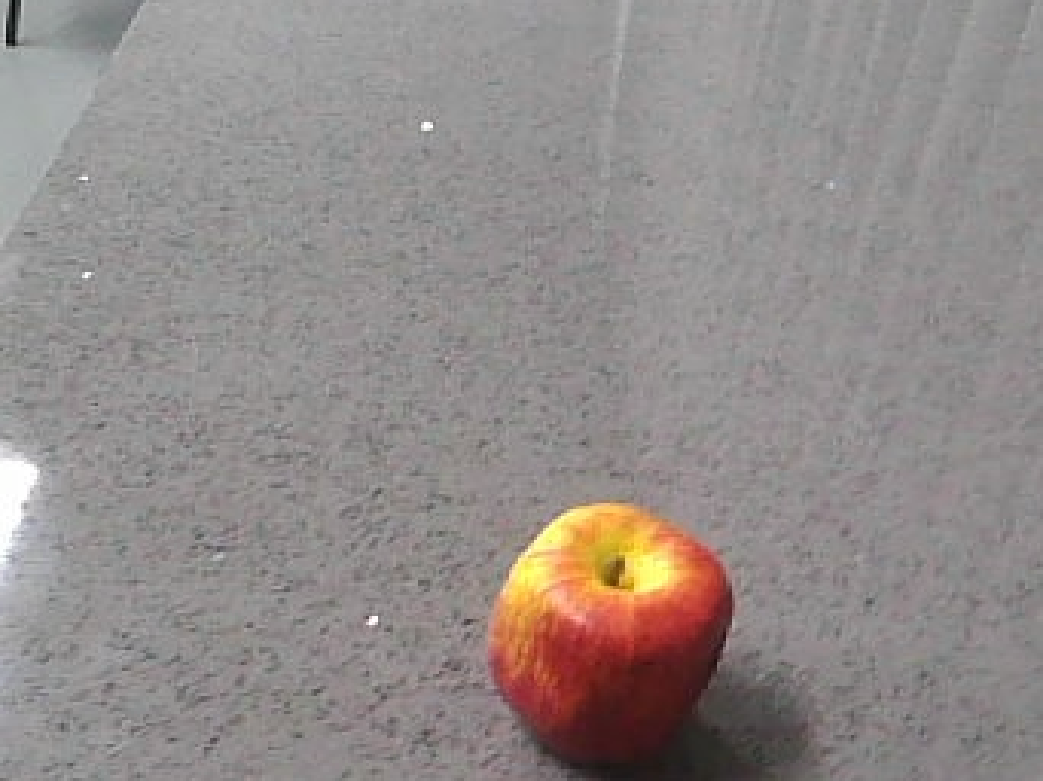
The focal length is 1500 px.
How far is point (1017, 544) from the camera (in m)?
0.577
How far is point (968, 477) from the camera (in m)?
0.612
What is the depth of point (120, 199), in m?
0.726
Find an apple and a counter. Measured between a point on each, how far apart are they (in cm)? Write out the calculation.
Apple: pixel (611, 633), depth: about 41.8 cm
Counter: pixel (373, 205), depth: about 75.2 cm
Gap in the image plane: about 22.0 cm
Depth gap = 75.2 - 41.8 = 33.4 cm
Distance = sqrt(gap in the image plane^2 + depth gap^2) = sqrt(22.0^2 + 33.4^2) = 40.0 cm
